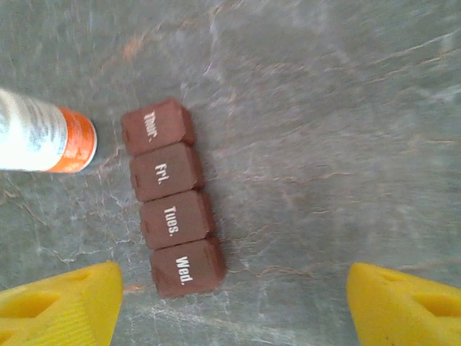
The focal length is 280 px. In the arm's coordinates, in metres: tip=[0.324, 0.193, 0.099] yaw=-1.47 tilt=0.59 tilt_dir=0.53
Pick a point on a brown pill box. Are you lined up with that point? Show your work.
Brown pill box: at (188, 268)
Spot straight below the gripper: (269, 238)
Offset right in the picture ≈ -0.045 m
Offset up in the picture ≈ -0.016 m
Picture right, in the arm's axes = (cos(yaw), sin(yaw)) = (cos(-1.47), sin(-1.47)) = (0.101, -0.995)
Picture up, in the arm's axes = (-sin(yaw), cos(yaw)) = (0.995, 0.101)
Move = offset right × picture right + offset up × picture up = -0.045 × (0.101, -0.995) + (-0.016) × (0.995, 0.101) = (-0.020, 0.043) m
Goal = tip + move = (0.324, 0.193) + (-0.020, 0.043) = (0.304, 0.236) m
Length of the move = √((-0.020)² + 0.043²) = 0.047 m
Lined up (within 0.02 m)? 0.047 ≥ 0.02, so no
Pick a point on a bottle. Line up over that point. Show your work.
Bottle: at (45, 137)
Spot straight below the gripper: (269, 238)
Offset right in the picture ≈ -0.121 m
Offset up in the picture ≈ 0.058 m
Picture right, in the arm's axes = (cos(yaw), sin(yaw)) = (cos(-1.47), sin(-1.47)) = (0.101, -0.995)
Picture up, in the arm's axes = (-sin(yaw), cos(yaw)) = (0.995, 0.101)
Move = offset right × picture right + offset up × picture up = -0.121 × (0.101, -0.995) + 0.058 × (0.995, 0.101) = (0.045, 0.126) m
Goal = tip + move = (0.324, 0.193) + (0.045, 0.126) = (0.369, 0.319) m
Length of the move = √(0.045² + 0.126²) = 0.134 m
Lined up before moving (within 0.02 m)? 0.134 ≥ 0.02, so no
